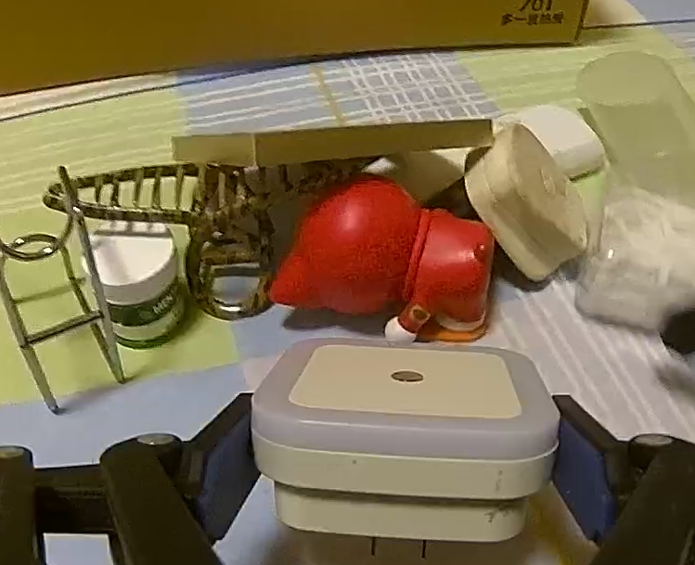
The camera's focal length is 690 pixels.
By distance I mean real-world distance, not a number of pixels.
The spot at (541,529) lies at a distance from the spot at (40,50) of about 302 millimeters.
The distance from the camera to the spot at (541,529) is 185 millimeters.
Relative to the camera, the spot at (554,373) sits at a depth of 221 millimeters.
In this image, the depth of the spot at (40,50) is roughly 306 millimeters.
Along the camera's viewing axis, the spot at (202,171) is 214 millimeters out.
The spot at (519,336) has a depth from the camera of 231 millimeters.
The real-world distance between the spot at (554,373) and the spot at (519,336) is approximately 18 millimeters.
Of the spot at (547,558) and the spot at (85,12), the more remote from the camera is the spot at (85,12).
